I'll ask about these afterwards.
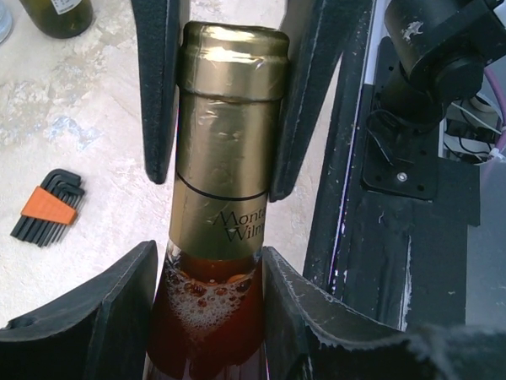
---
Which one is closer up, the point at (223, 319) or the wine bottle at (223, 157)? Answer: the wine bottle at (223, 157)
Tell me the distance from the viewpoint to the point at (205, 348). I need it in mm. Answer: 116 millimeters
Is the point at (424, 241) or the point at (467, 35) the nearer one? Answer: the point at (467, 35)
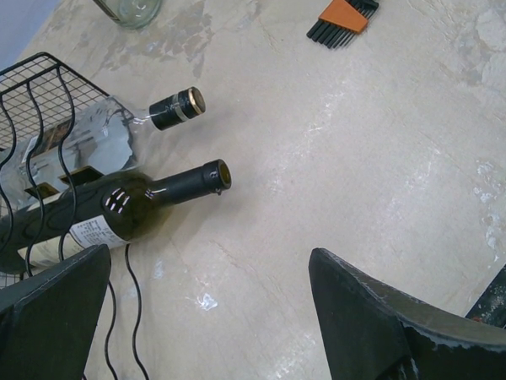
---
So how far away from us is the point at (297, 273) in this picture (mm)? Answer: 350 millimeters
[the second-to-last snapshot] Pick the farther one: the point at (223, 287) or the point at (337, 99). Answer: the point at (337, 99)
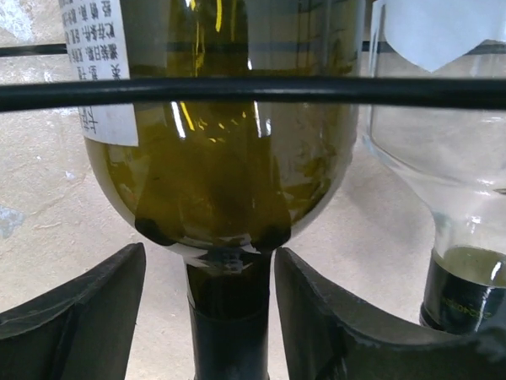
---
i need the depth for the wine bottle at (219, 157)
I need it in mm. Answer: 73 millimeters
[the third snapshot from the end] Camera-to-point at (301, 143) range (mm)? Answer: 96 millimeters
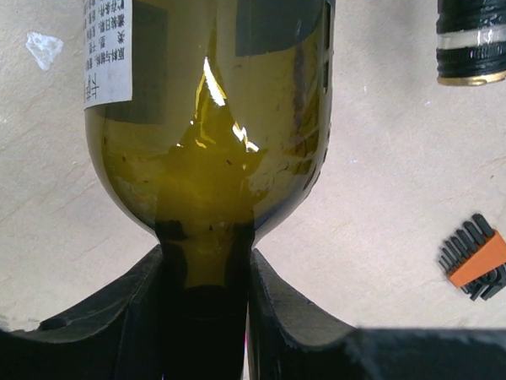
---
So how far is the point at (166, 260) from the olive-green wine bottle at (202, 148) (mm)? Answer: 41 millimeters
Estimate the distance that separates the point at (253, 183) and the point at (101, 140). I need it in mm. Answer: 42 millimeters
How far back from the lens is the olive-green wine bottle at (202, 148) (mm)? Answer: 90 millimeters
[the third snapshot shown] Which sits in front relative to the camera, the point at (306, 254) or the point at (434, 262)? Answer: the point at (434, 262)
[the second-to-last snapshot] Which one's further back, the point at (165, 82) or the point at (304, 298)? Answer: the point at (304, 298)
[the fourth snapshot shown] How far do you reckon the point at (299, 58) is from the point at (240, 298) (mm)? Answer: 72 millimeters
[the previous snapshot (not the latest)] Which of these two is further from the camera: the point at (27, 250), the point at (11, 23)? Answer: the point at (27, 250)
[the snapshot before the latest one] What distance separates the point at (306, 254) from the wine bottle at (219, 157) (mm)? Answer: 124 millimeters
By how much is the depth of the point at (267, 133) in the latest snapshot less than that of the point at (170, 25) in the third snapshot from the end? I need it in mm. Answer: 391 millimeters
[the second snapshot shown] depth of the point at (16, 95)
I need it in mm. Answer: 555 millimeters
